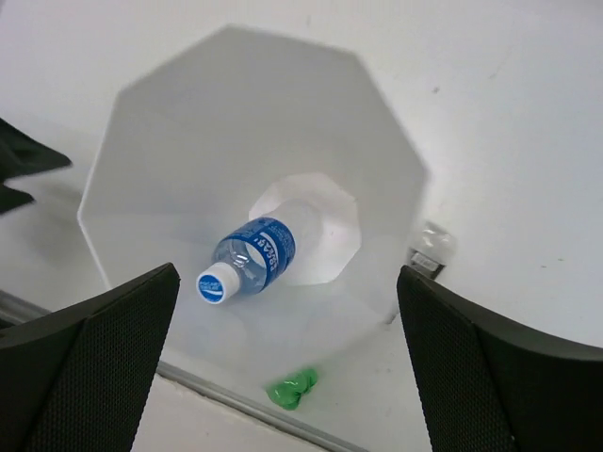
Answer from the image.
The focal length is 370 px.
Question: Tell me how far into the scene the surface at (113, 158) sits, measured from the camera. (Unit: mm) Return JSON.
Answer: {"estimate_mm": 244}

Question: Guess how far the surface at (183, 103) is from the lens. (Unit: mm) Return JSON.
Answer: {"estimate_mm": 271}

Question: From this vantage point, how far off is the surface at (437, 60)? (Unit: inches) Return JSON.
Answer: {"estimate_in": 19.2}

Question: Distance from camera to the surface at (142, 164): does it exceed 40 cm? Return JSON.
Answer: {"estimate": false}

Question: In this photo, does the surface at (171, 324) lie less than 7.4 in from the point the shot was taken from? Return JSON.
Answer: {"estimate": false}

